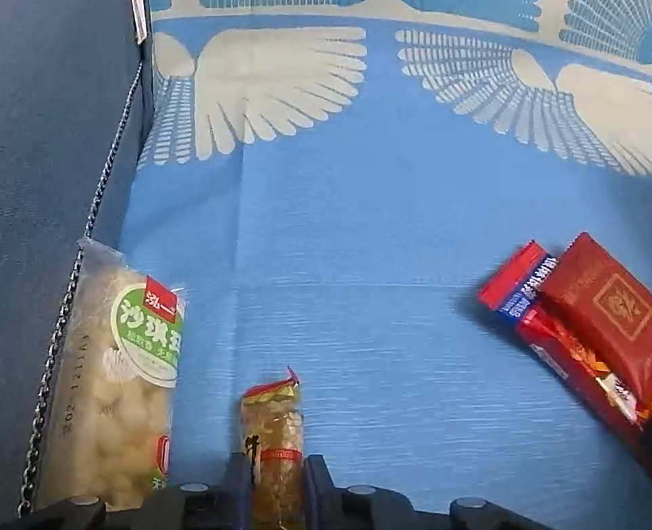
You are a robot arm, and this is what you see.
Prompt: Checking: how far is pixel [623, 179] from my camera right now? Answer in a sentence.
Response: Pixel [623, 179] lies at roughly 12.8 inches from the camera.

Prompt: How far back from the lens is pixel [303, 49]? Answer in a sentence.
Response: In this image, the depth of pixel [303, 49] is roughly 15.1 inches.

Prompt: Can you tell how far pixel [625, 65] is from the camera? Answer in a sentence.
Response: In this image, the depth of pixel [625, 65] is roughly 16.5 inches.

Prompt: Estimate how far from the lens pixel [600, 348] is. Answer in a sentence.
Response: From the lens, pixel [600, 348] is about 8.0 inches away.

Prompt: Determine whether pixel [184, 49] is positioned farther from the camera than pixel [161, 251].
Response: yes

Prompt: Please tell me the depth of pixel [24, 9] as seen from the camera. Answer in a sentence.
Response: The camera sees pixel [24, 9] at a depth of 6.8 inches.

